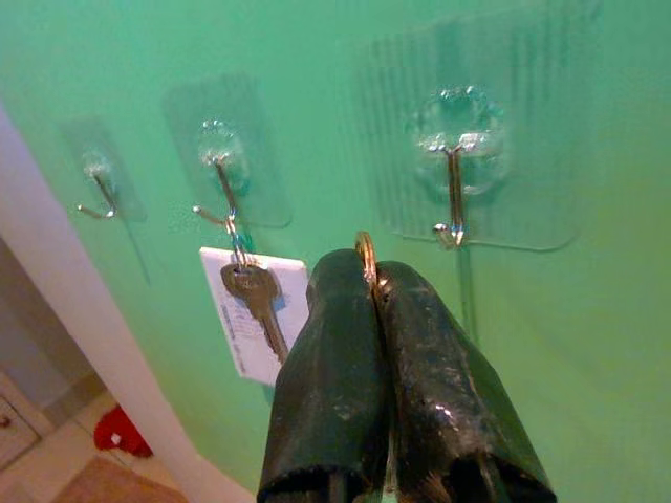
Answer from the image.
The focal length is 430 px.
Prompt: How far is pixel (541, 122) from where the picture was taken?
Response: 9.1 cm

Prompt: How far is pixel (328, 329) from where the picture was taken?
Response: 6.7 cm

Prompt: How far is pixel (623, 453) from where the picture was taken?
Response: 11.7 cm

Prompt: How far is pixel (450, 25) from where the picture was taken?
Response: 9.0 cm

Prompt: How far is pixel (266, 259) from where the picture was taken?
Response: 16.2 cm

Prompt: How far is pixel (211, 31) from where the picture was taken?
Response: 12.4 cm

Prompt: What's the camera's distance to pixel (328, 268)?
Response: 8.9 cm

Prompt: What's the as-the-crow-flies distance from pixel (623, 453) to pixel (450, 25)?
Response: 12.2 cm

